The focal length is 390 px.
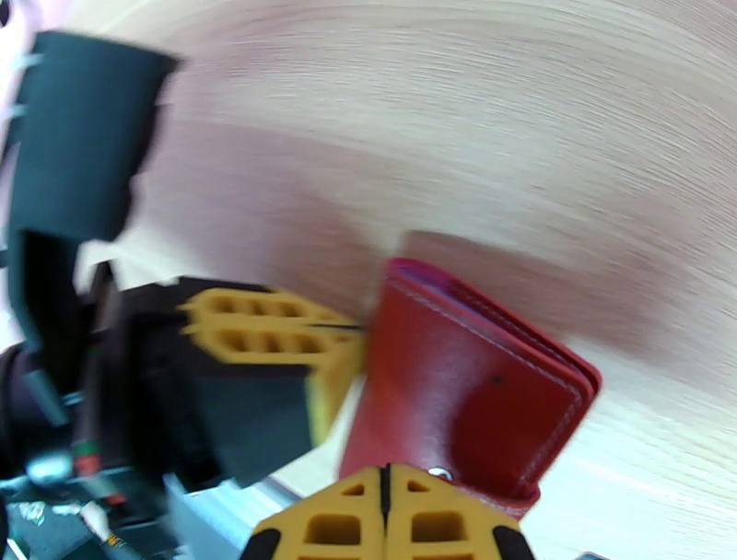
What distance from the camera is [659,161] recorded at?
83mm

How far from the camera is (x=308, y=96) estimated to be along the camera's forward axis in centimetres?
12.8

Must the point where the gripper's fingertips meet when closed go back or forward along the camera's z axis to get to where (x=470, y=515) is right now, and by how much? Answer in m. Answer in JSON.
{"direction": "back", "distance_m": 0.025}

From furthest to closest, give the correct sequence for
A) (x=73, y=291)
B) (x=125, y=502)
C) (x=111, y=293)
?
(x=111, y=293) → (x=73, y=291) → (x=125, y=502)

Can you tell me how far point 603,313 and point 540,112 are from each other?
2.44 inches

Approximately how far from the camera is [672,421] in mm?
97

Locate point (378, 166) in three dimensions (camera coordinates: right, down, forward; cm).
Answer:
(-0.2, -4.0, 12.4)

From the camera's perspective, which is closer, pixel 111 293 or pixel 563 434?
pixel 563 434

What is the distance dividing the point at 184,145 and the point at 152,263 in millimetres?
82

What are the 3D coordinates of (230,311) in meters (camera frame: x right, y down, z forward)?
(-0.051, 0.008, 0.123)

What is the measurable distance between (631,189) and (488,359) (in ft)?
0.208

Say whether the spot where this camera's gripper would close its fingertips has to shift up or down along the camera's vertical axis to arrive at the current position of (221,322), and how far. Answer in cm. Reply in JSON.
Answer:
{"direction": "up", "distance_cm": 3.9}

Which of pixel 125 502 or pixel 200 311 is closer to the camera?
pixel 125 502

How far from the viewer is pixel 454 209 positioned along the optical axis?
0.117 m

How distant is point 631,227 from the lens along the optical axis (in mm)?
92

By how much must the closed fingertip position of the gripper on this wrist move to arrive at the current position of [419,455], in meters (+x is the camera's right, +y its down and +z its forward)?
(0.009, 0.004, 0.026)

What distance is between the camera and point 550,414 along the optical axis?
90 mm

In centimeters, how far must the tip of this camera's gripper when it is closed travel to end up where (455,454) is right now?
2.6

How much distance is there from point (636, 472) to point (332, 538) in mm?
113

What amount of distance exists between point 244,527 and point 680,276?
33.4cm

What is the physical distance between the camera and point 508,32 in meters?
0.091

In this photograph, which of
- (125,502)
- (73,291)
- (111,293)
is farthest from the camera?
(111,293)

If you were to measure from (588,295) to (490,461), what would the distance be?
5.7 centimetres

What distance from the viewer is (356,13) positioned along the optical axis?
10.9cm

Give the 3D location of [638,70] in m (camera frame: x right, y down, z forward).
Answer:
(0.073, -0.062, 0.076)

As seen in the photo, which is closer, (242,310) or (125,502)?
(125,502)

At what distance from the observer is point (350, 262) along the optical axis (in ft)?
0.458
